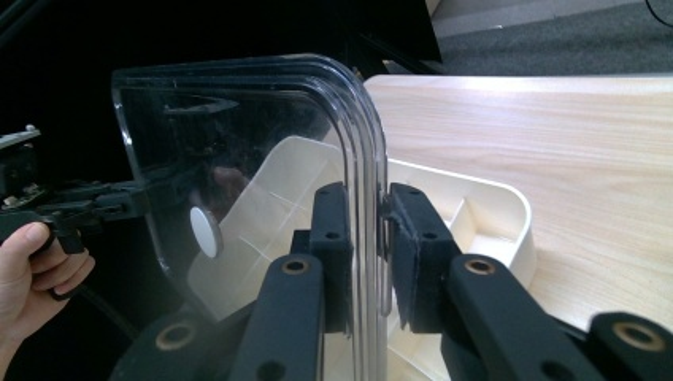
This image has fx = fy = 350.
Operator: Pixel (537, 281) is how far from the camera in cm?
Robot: Approximately 25.5 cm.
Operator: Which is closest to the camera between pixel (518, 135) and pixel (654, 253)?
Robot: Pixel (654, 253) is the nearer one.
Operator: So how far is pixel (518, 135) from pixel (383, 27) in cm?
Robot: My estimate is 113.4 cm.
